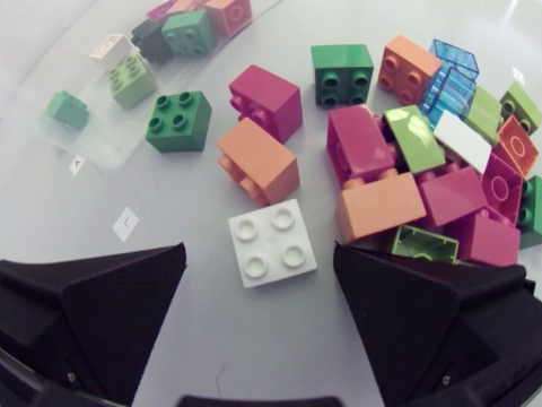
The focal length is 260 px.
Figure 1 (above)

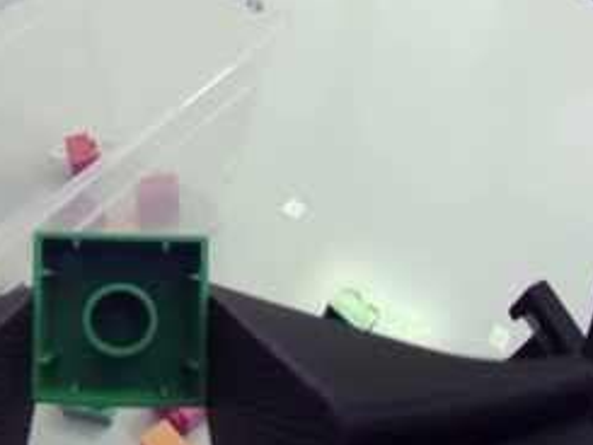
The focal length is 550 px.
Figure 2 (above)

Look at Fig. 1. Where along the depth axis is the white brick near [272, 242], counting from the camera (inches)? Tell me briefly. The camera is 4.2 in from the white brick near [272, 242].
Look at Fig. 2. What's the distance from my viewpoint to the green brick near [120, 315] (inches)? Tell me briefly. Roughly 3.8 in from the viewpoint.
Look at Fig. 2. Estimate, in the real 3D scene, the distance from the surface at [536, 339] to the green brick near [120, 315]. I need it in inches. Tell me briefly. I'd say 9.6 in.
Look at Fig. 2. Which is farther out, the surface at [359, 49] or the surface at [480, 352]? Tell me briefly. The surface at [359, 49] is further away.
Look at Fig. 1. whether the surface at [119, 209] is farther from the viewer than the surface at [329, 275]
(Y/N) Y
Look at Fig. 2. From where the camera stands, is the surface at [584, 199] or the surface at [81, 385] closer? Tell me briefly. The surface at [81, 385] sits closer.
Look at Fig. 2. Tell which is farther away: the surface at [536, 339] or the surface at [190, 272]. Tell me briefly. My answer is the surface at [536, 339].
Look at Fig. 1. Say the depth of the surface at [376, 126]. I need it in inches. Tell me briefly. It's roughly 4.0 in from the lens.
